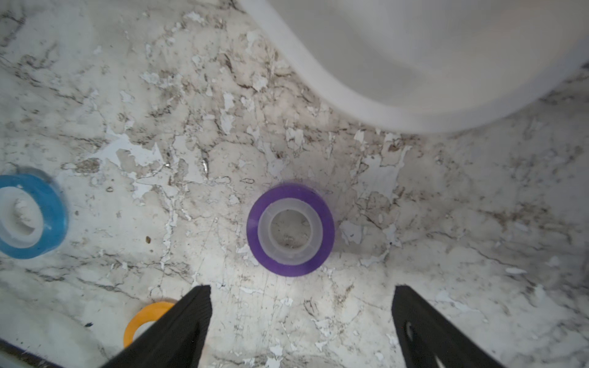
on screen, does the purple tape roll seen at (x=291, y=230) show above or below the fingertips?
In the picture, the purple tape roll seen at (x=291, y=230) is above the fingertips.
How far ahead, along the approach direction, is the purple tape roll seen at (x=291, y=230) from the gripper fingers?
Along the tool axis, the purple tape roll seen at (x=291, y=230) sits beyond the tool tip by 4.3 cm.
